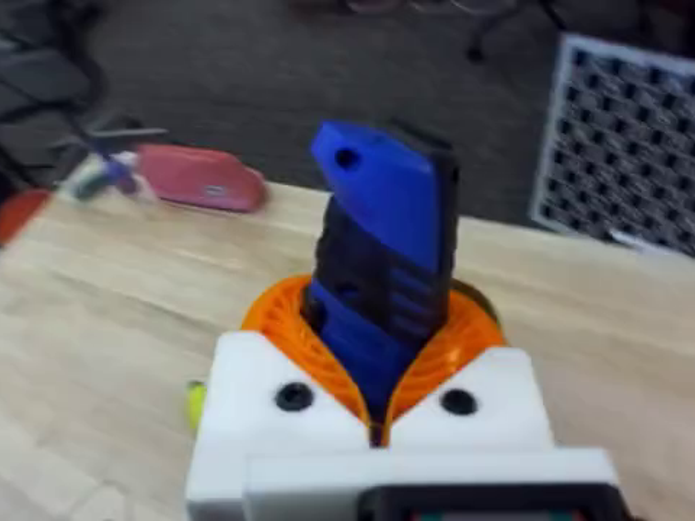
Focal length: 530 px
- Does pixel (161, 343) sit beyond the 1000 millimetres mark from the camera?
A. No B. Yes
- A
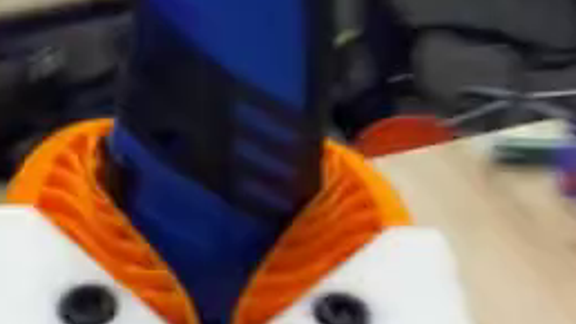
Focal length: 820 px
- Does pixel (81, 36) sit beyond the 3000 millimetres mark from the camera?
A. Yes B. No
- B
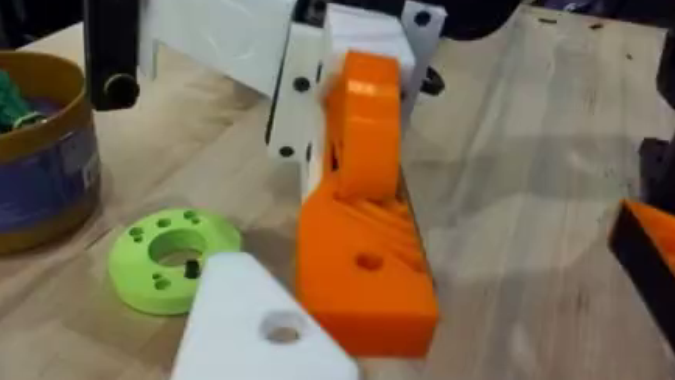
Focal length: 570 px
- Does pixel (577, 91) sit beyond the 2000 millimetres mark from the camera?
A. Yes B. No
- B
